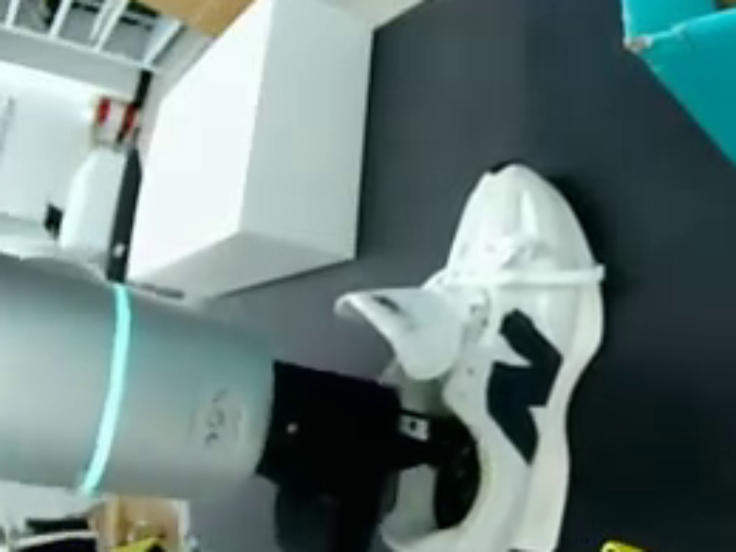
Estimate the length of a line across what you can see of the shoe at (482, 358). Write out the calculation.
Actual size: about 22.8 cm
Endpoints: (458, 233), (521, 550)
Apparent size = sqrt((521 - 458)^2 + (550 - 233)^2) = 323 px
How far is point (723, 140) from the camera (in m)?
0.29
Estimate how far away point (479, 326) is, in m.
0.38
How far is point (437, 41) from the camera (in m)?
0.58
